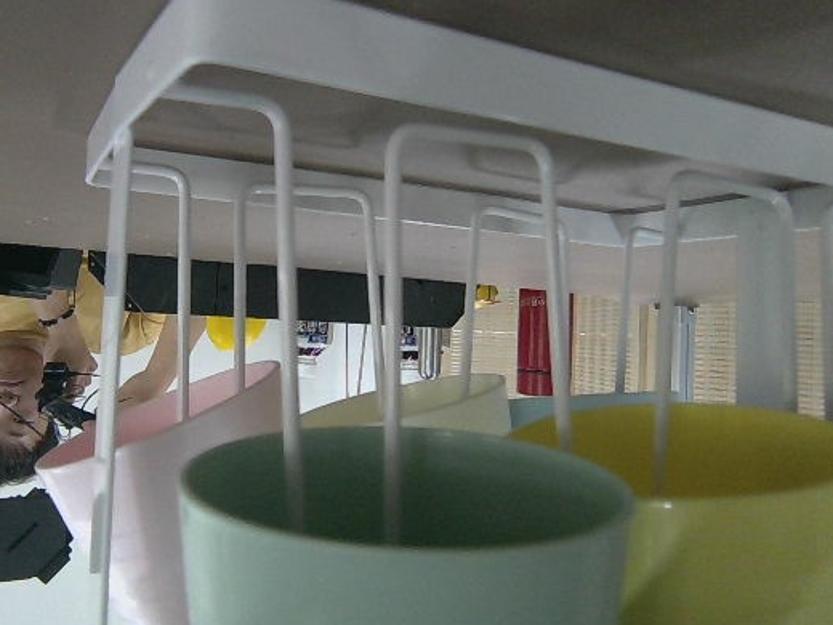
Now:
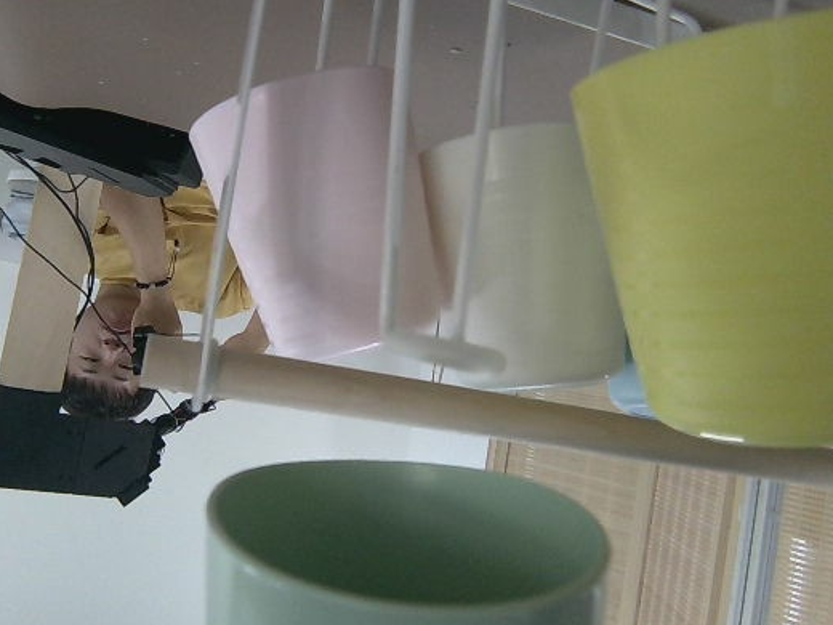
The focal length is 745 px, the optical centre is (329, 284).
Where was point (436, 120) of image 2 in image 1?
[318, 241]
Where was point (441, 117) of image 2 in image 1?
[322, 239]
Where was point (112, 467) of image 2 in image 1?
[27, 546]
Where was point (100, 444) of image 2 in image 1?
[10, 525]
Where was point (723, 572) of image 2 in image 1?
hidden
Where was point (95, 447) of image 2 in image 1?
[5, 529]
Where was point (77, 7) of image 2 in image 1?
out of view
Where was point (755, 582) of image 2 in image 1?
hidden
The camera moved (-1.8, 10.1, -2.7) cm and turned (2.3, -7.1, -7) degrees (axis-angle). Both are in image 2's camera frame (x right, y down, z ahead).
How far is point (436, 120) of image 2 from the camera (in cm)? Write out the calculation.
Match in image 1: (318, 241)
Lens distortion: small
Corrected for the turn = (318, 241) rotated by (-2.3, 7.1, 7) degrees = (414, 275)
Disparity in y = 275 - 120 = 155 px
Pixels from centre = 275 - 284 = -9 px
Depth = (focal length * move down - pixels from centre * move ahead) / disparity = (745 * 10.1 - (-9) * (-2.7)) / 155 = (7524.5 - 24.3) / 155 = 7500.2 / 155 = 48.4 cm
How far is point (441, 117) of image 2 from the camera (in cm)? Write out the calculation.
Match in image 1: (322, 239)
Lens distortion: small
Corrected for the turn = (322, 239) rotated by (-2.3, 7.1, 7) degrees = (418, 274)
Disparity in y = 274 - 117 = 157 px
Pixels from centre = 274 - 284 = -10 px
Depth = (focal length * move down - pixels from centre * move ahead) / disparity = (745 * 10.1 - (-10) * (-2.7)) / 157 = (7524.5 - 27) / 157 = 7497.5 / 157 = 47.8 cm
